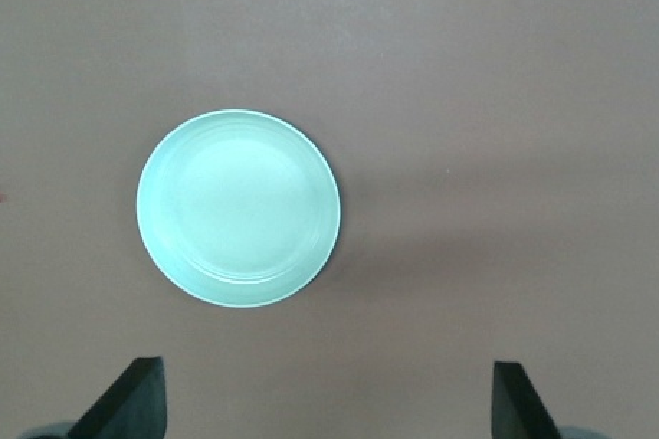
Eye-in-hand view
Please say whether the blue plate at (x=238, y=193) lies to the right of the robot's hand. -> no
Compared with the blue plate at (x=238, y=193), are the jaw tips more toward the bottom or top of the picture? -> The jaw tips are closer to the bottom edge than the blue plate at (x=238, y=193).
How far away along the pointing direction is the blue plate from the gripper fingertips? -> Along the tool axis, the blue plate sits beyond the tool tip by 40.1 cm.
